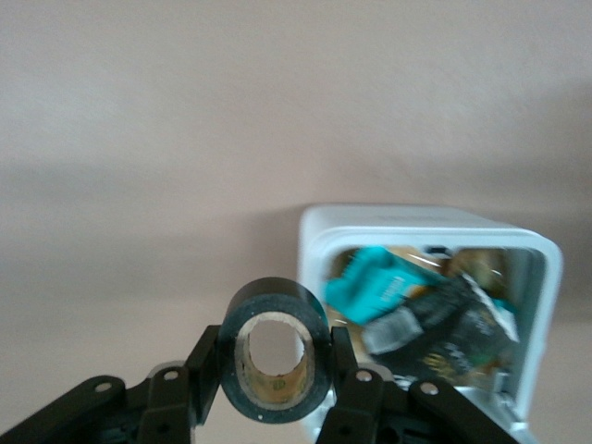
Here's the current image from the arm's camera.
will need to grip the black tape roll at (282, 398), how wide is it
(Unit: millimeters) Format: JSON
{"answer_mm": 44}

In this picture, how far from the camera is the black tape roll at (282, 398), in millimeters? Format: JSON
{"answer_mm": 146}

